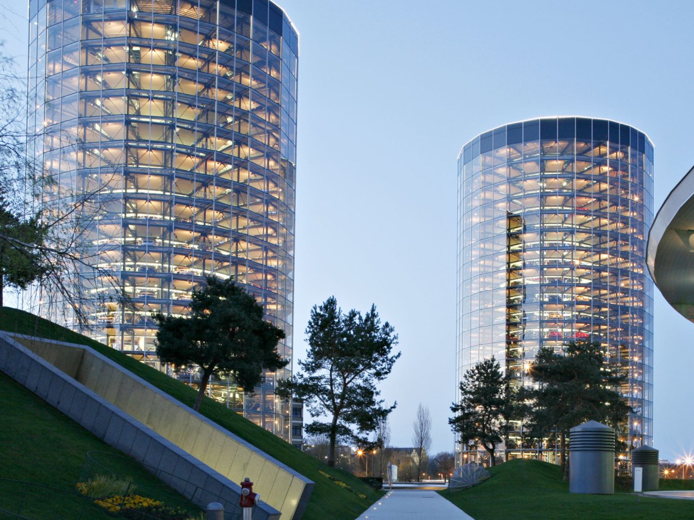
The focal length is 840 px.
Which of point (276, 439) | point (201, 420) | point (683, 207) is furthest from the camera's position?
point (276, 439)

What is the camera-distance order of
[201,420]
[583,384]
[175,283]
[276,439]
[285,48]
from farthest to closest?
[285,48], [175,283], [583,384], [276,439], [201,420]

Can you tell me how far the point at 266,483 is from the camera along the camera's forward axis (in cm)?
2059

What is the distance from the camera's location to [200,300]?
105 feet

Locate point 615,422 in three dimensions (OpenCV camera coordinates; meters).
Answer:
(18.26, 11.11, 56.52)

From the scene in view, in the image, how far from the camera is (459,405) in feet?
217

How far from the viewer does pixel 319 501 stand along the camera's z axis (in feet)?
85.1

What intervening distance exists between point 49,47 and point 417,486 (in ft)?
159

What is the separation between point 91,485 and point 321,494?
13.5 m

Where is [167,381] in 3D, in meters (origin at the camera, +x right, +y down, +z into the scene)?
(-7.41, 5.02, 34.99)

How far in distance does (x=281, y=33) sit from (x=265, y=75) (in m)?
4.97

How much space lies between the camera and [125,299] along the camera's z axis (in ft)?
29.8

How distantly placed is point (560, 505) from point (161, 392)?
14.5 meters

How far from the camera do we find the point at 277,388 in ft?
173

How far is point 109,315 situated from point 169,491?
4.74m

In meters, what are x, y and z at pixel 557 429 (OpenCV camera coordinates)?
(12.89, 10.37, 51.01)

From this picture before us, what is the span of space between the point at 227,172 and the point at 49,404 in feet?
143

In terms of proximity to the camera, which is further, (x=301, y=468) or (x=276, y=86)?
(x=276, y=86)

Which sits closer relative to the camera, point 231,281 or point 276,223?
point 231,281

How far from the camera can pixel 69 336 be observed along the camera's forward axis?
3039 centimetres

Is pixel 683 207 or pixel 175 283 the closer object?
pixel 683 207

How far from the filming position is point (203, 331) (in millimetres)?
31123

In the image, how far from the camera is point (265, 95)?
67364 mm
